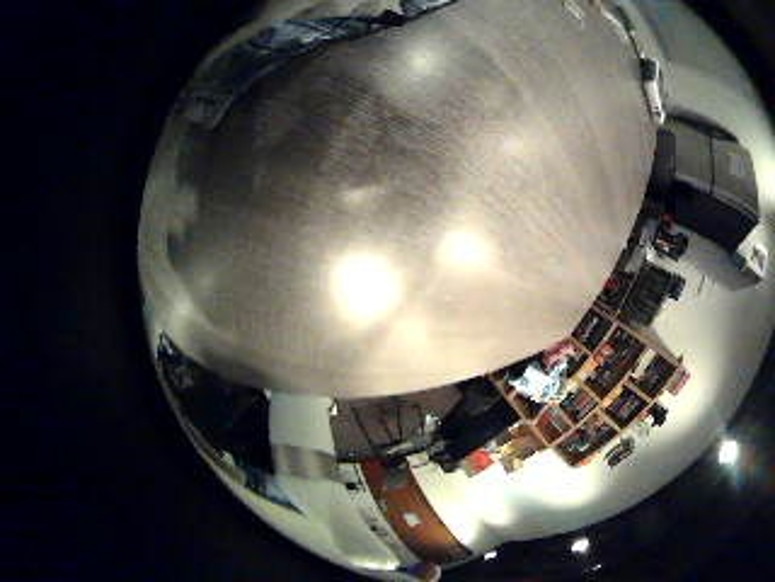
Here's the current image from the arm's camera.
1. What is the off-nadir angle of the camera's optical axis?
About 35°
